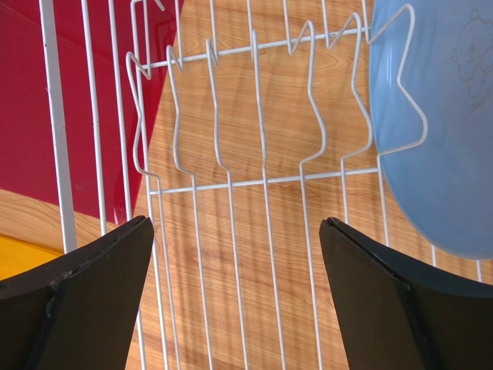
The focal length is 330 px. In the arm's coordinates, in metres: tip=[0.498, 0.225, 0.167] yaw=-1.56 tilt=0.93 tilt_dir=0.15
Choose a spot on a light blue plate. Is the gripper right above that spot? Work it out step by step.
Light blue plate: pixel (481, 154)
Going straight down, the gripper lands at: (267, 208)
Gap right in the image: about 0.120 m
Gap up in the image: about 0.032 m
Image right, in the arm's axes = (cos(yaw), sin(yaw)) = (cos(-1.56), sin(-1.56)) = (0.011, -1.000)
Image up, in the arm's axes = (-sin(yaw), cos(yaw)) = (1.000, 0.011)
Move = gap right * image right + gap up * image up = 0.120 * (0.011, -1.000) + 0.032 * (1.000, 0.011) = (0.033, -0.120) m
Goal = tip + move = (0.498, 0.225) + (0.033, -0.120) = (0.531, 0.105) m
Distance to move = sqrt(0.033^2 + (-0.120)^2) = 0.124 m
Lined up (within 0.02 m)? 0.124 >= 0.02, so no
